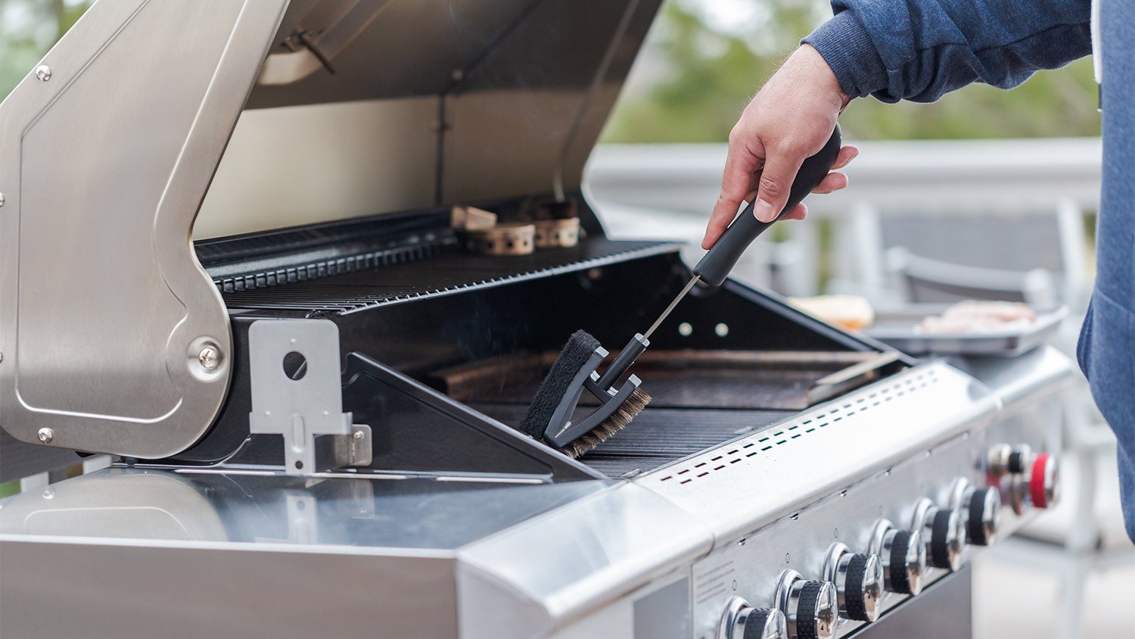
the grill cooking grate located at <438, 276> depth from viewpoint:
1.8 meters
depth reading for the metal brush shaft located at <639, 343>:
1.6 meters
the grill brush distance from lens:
1.6 meters
